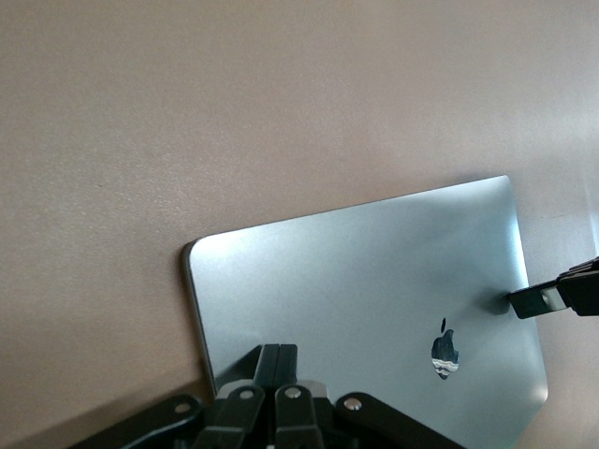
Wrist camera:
Based on this photo, what's the distance between the lid at (374, 271) and the point at (445, 376) (m)? No need to be exact. -> 0.10
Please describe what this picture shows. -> A closed silver laptop with an Apple logo lies on a plain brownish surface, with black mechanical gripper parts visible at the bottom and right edges.
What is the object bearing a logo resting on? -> A plain brownish surface
Distance of the lid at (374, 271) from the lens (m)? No need to be exact. -> 0.21
Need depth of the point at (265, 228) from the camera. Answer in m. No need to be exact. -> 0.17
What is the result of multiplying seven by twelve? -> Seven multiplied by twelve equals eighty-four.
How far back from the lens is the point at (114, 227) (m)? No need to be exact. -> 0.13
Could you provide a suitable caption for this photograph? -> Black gripper parts near a closed silver laptop.
